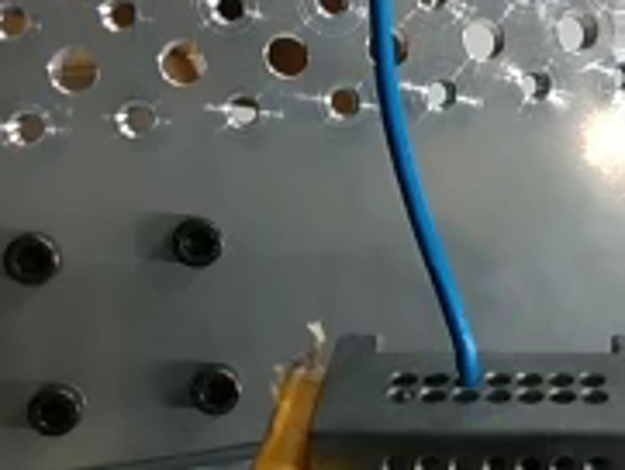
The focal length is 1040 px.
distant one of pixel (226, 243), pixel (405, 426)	Pixel (226, 243)
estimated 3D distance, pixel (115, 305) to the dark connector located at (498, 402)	11.5 cm
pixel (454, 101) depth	21.3 cm
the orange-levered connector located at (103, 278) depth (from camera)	No orange-levered connector in this image
